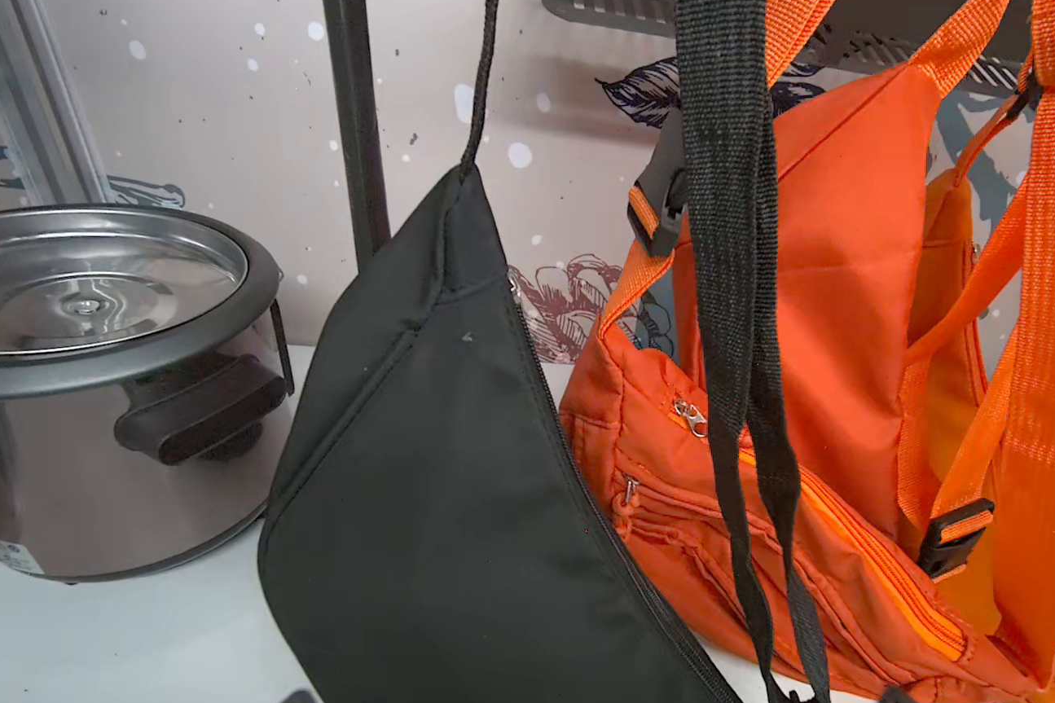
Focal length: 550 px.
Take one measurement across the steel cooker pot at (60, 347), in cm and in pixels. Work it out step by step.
Real size ≈ 22.6 cm
Edges: (42, 209), (64, 579)
Apparent size = √((64 − 42)² + (579 − 209)²) = 371 px
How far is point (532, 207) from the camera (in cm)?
57.8
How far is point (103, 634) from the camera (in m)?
0.343
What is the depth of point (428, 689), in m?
0.253
